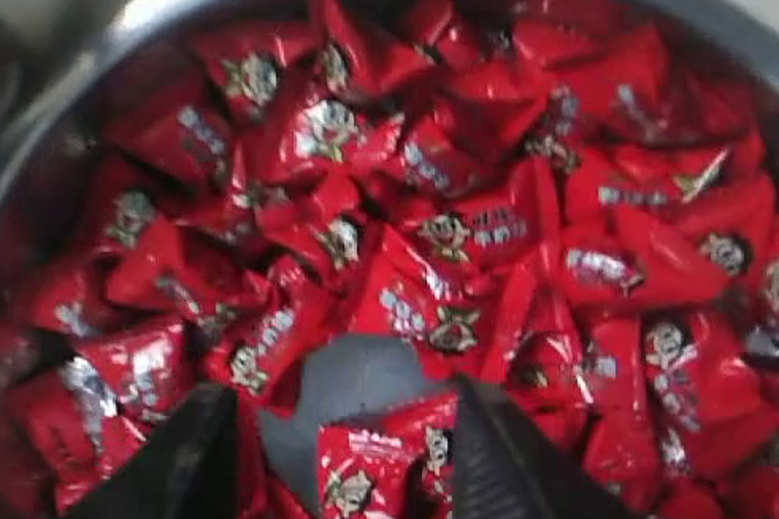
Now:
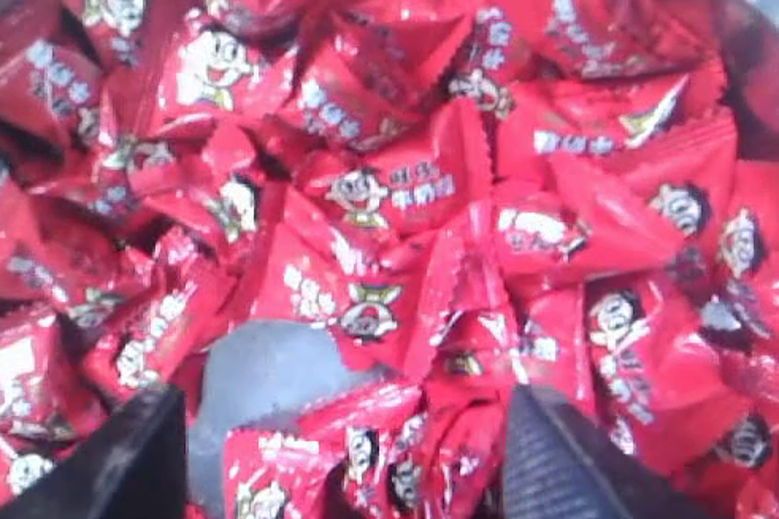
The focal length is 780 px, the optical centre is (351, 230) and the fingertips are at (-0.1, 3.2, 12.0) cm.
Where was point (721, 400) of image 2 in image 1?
[760, 416]
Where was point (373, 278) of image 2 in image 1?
[458, 302]
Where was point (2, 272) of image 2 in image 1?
[149, 287]
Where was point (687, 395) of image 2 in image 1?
[731, 410]
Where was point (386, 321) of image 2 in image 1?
[467, 338]
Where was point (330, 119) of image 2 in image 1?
[426, 174]
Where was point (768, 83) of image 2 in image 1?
out of view
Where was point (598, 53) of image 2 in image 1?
[655, 127]
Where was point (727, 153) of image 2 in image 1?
[766, 209]
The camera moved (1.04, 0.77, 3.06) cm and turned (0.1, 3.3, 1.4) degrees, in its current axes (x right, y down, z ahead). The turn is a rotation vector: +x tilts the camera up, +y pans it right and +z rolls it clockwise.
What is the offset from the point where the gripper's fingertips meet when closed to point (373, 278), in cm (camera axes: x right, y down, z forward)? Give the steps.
Same point in image 1: (458, 302)
Lens distortion: small
Corrected for the turn = (458, 302) rotated by (-0.1, -3.3, -1.4) degrees = (414, 301)
Shift in x = 414 - 373 = 41 px
Pixels from centre = 414 - 351 = 63 px
Depth = (focal length · move right - pixels from centre · move ahead) / shift = (780 · 1.04 - 63 · 3.06) / 41 = (811.2 - 192.78) / 41 = 618.42 / 41 = 15.1 cm
Right of the camera = (x - centre x) · depth / focal length = (373 - 351) · 15.1 / 780 = 0.4 cm
Down from the camera = (y - centre y) · depth / focal length = (278 - 230) · 15.1 / 780 = 0.9 cm
From the fingertips = (right, down, depth) - fingertips = (0.4, 0.9, 15.1) - (-0.1, 3.2, 12.0) = (0.5, -2.3, 3.1) cm
Between the fingers? no
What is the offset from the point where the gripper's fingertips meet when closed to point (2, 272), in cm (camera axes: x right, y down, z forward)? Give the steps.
Same point in image 1: (149, 287)
Lens distortion: small
Corrected for the turn = (149, 287) rotated by (-0.1, -3.3, -1.4) degrees = (102, 295)
Shift in x = 102 - 2 = 100 px
Pixels from centre = 102 - 351 = -249 px
Depth = (focal length · move right - pixels from centre · move ahead) / shift = (780 · 1.04 - (-249) · 3.06) / 100 = (811.2 - (-761.94)) / 100 = 1573.14 / 100 = 15.7 cm
Right of the camera = (x - centre x) · depth / focal length = (2 - 351) · 15.7 / 780 = -7.0 cm
Down from the camera = (y - centre y) · depth / focal length = (272 - 230) · 15.7 / 780 = 0.8 cm
From the fingertips = (right, down, depth) - fingertips = (-7.0, 0.8, 15.7) - (-0.1, 3.2, 12.0) = (-6.9, -2.4, 3.7) cm
Between the fingers? no
